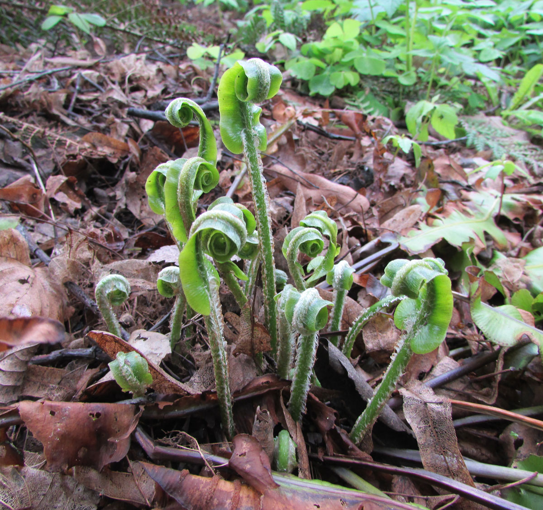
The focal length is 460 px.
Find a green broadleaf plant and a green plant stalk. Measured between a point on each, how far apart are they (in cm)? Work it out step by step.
Green broadleaf plant: pixel (72, 18), depth ≈ 61.2 cm
Green plant stalk: pixel (261, 225), depth ≈ 23.3 cm
Gap in the image plane ≈ 39.6 cm
Depth gap = 61.2 - 23.3 = 37.9 cm
Distance = sqrt(gap in the image plane^2 + depth gap^2) = sqrt(39.6^2 + 37.9^2) = 54.8 cm
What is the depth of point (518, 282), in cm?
35.1
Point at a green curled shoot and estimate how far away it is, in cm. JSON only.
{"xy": [412, 320], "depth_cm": 20.0}
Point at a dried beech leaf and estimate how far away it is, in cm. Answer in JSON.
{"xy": [79, 432], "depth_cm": 21.7}
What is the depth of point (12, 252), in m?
0.308
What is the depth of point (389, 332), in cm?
28.9
